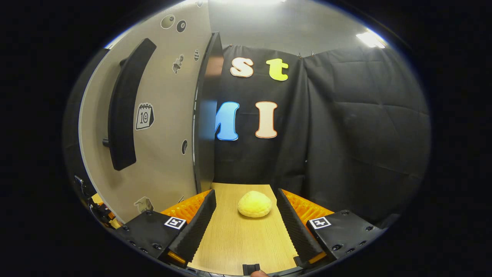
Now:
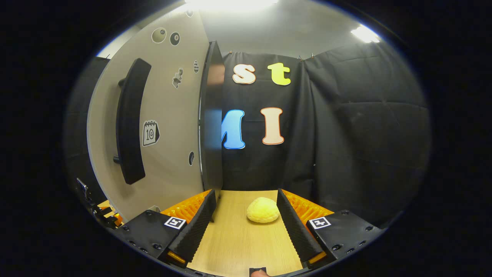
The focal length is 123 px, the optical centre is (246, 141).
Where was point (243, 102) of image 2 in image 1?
[239, 95]
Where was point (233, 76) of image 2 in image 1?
[231, 68]
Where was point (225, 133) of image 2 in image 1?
[219, 124]
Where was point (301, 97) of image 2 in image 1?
[297, 94]
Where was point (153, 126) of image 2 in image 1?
[148, 109]
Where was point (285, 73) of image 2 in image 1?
[283, 69]
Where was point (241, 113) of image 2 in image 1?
[236, 105]
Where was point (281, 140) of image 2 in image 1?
[274, 134]
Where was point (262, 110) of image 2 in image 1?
[257, 104]
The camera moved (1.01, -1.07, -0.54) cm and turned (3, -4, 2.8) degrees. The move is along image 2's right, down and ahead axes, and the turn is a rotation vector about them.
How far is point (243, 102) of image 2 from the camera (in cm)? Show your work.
In image 1: (239, 95)
Lens distortion: too large to triangulate
Estimated depth ~ 84.9 cm
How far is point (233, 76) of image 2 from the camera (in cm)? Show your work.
In image 1: (231, 68)
Lens distortion: too large to triangulate
Estimated depth ~ 83.9 cm
